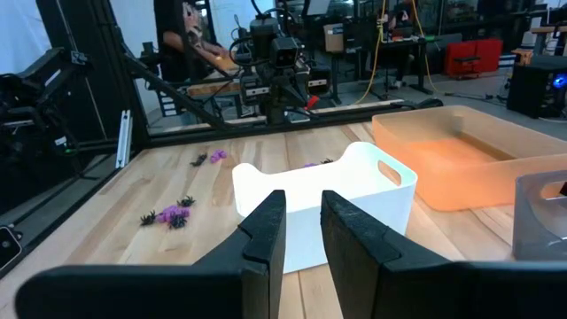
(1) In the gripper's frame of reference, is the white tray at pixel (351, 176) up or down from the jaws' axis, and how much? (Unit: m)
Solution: The gripper's vertical error to the white tray at pixel (351, 176), expressed in its own frame, is 0.116 m down.
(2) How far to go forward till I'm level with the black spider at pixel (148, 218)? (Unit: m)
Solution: Roughly 0.278 m.
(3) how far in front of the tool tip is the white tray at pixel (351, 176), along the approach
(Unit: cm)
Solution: Estimated 29.2 cm.
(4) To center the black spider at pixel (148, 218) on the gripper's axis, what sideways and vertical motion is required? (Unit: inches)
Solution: Shift 8.3 in to the left and 7.1 in down.
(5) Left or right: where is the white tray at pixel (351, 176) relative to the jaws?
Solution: Easy: right.
